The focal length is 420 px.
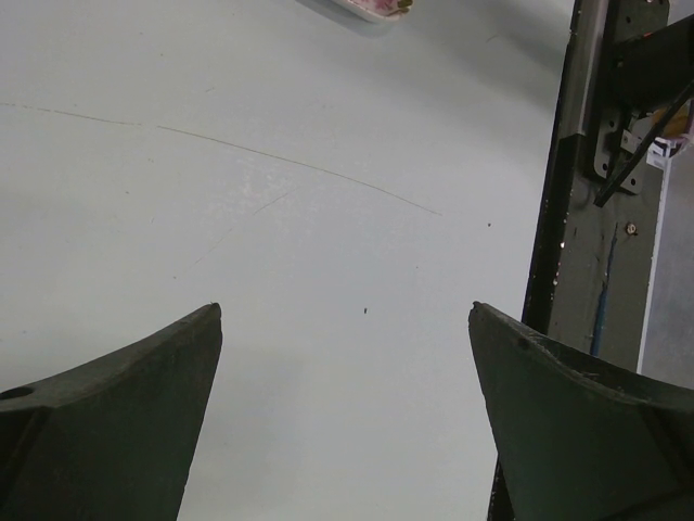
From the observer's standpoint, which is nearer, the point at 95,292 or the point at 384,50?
the point at 95,292

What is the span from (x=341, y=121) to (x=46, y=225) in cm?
17.7

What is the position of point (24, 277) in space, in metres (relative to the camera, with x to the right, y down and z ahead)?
(-0.161, 0.007, 0.207)

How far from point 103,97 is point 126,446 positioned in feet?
0.666

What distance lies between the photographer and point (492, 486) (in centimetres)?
32.6

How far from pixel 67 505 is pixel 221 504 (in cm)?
19.9

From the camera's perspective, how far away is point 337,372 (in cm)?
27.4

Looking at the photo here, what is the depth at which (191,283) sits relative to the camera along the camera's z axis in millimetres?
238

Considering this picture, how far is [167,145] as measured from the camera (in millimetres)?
234

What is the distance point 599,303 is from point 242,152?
0.325 m

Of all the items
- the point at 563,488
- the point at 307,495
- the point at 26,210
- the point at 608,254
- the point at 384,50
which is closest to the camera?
the point at 563,488

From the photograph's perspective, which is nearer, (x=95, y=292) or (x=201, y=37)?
(x=95, y=292)

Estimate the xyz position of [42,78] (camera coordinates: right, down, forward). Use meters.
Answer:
(-0.155, -0.093, 0.211)

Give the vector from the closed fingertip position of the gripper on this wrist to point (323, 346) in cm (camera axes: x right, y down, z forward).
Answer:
(-1.5, 3.5, 12.0)

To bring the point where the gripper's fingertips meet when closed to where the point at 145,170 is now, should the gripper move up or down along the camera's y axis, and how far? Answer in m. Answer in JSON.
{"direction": "up", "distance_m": 0.068}

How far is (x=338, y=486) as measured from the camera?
27.3cm

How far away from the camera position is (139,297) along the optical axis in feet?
0.746

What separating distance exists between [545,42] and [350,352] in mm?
305

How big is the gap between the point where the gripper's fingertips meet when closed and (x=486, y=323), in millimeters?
48

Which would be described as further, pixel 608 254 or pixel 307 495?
pixel 608 254

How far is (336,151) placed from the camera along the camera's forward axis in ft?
0.902

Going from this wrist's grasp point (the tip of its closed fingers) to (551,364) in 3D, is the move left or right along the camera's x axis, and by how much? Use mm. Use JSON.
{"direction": "right", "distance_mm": 45}

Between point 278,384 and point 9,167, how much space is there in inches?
7.08

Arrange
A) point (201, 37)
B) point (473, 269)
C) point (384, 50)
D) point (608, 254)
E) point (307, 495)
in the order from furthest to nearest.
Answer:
point (608, 254)
point (473, 269)
point (384, 50)
point (307, 495)
point (201, 37)

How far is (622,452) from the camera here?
0.216 ft

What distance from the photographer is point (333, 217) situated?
0.898 ft

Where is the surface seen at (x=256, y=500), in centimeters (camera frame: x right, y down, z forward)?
(-5.6, 14.2, 25.1)
